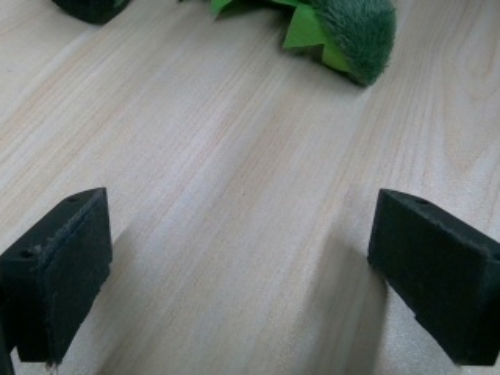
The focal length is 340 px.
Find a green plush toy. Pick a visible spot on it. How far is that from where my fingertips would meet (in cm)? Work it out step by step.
Where the fingertips would meet: pixel (239, 210), depth ≈ 11.4 cm
Green plush toy: pixel (346, 25), depth ≈ 12.0 cm
Forward = object depth - fingertip depth = 12.0 - 11.4 = 0.6 cm
Right of the fingertips ≈ 3.8 cm
Down from the fingertips ≈ -6.5 cm
Distance = √(forward² + right² + down²) = √(0.6² + 3.8² + (-6.5)²) = 7.6 cm
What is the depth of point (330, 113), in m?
0.13
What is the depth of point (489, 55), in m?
0.15
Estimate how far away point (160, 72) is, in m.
0.14
